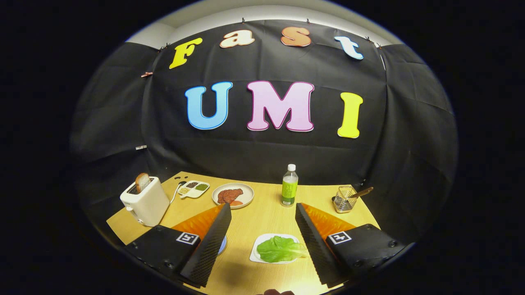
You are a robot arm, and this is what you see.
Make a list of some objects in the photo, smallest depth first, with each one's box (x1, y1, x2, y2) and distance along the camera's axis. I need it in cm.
metal wire basket: [333, 185, 358, 213]; 42.5 cm
green bottle: [281, 164, 298, 206]; 49.5 cm
brown meat: [218, 188, 243, 204]; 57.6 cm
white tray: [178, 180, 210, 199]; 59.2 cm
white round plate: [212, 183, 254, 209]; 61.6 cm
colorful letter sign: [338, 92, 363, 138]; 62.1 cm
colorful letter sign: [247, 81, 314, 132]; 65.7 cm
colorful letter sign: [185, 82, 233, 130]; 69.8 cm

